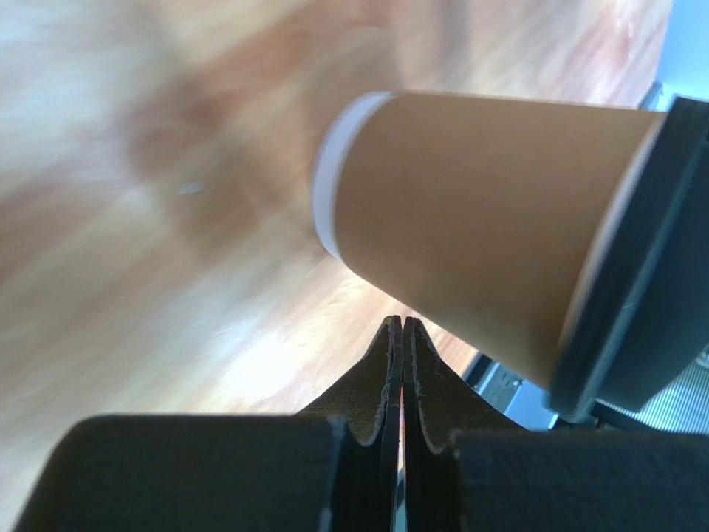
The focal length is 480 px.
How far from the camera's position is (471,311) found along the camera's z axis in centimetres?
11.2

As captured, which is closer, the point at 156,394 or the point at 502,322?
the point at 502,322

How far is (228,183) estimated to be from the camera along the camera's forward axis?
0.128 metres

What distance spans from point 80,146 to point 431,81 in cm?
12.8

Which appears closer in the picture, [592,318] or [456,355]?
[592,318]

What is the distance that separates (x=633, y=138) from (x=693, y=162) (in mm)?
12

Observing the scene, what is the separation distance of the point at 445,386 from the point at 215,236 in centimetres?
7.4

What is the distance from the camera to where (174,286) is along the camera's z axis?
12.7cm

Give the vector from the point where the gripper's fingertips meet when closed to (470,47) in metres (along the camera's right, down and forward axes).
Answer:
(0.033, -0.111, 0.047)

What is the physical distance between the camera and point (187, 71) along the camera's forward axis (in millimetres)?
110

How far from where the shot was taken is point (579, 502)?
1.12 inches

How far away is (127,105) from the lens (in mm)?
103

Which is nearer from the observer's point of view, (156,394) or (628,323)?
(628,323)

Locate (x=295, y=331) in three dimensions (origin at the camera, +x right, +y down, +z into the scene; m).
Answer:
(-0.020, 0.023, 0.172)

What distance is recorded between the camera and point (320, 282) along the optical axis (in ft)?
0.570

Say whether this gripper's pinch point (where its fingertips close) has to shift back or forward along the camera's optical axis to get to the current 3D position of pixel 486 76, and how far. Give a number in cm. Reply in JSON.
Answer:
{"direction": "forward", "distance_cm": 6.6}

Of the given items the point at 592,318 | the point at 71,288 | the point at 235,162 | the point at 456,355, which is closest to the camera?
the point at 592,318

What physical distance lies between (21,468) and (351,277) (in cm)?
11.1

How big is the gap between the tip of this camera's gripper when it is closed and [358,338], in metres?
0.062

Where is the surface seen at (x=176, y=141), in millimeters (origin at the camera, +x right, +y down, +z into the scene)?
(-40, -28, 113)

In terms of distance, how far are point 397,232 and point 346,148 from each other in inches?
1.31

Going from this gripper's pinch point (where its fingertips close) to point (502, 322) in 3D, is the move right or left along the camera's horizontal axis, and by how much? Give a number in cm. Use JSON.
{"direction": "right", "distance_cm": 1.8}

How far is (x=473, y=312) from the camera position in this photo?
11.2 centimetres

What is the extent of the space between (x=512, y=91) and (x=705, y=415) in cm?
455.7

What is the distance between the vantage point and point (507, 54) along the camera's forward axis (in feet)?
0.733

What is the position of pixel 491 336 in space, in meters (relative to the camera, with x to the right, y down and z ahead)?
(0.033, 0.017, 0.112)

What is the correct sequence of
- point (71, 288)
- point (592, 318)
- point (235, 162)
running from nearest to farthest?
point (592, 318) < point (71, 288) < point (235, 162)
